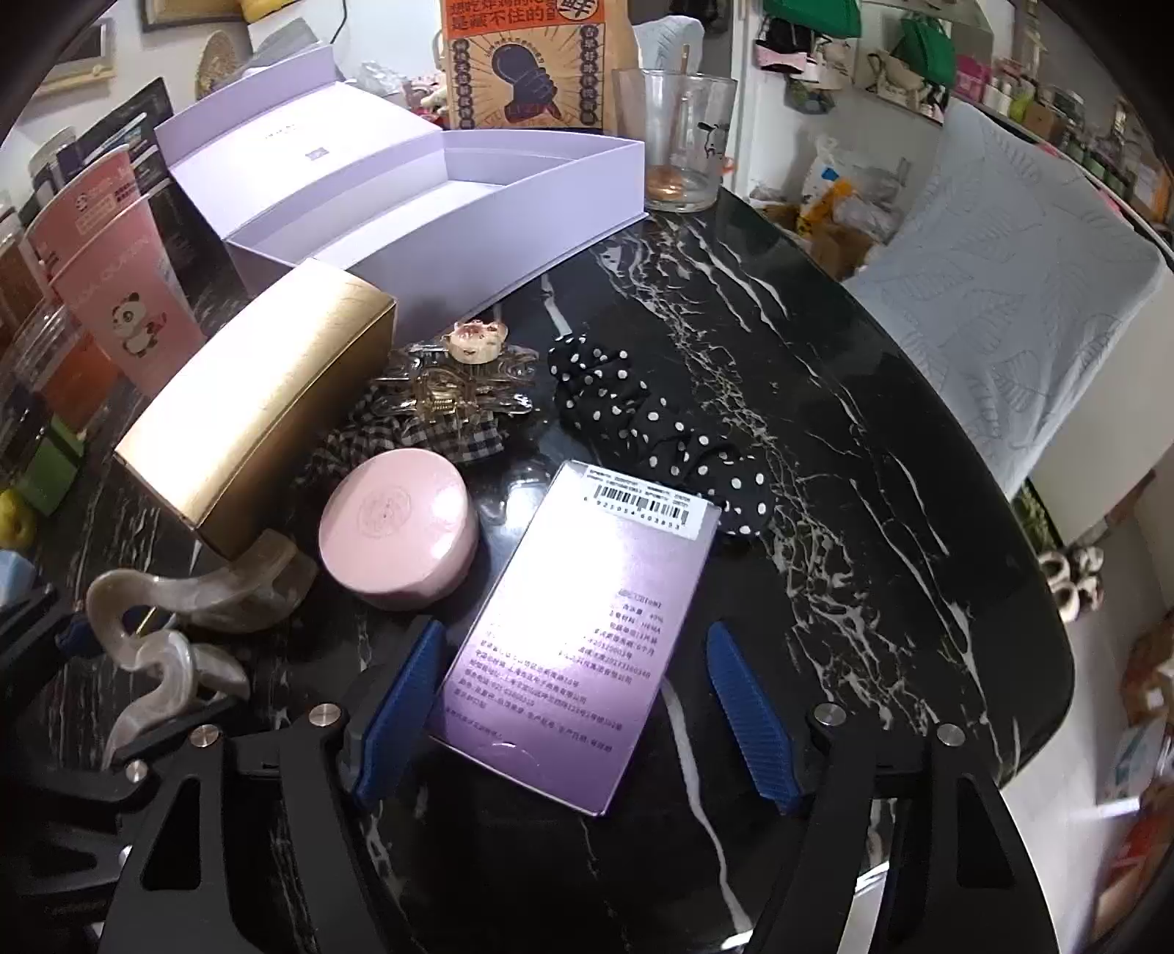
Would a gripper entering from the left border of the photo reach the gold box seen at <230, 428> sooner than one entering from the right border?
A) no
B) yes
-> B
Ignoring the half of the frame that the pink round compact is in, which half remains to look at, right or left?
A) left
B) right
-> B
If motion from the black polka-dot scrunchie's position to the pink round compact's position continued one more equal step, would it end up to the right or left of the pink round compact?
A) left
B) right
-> A
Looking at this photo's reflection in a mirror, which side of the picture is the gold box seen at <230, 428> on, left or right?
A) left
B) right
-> B
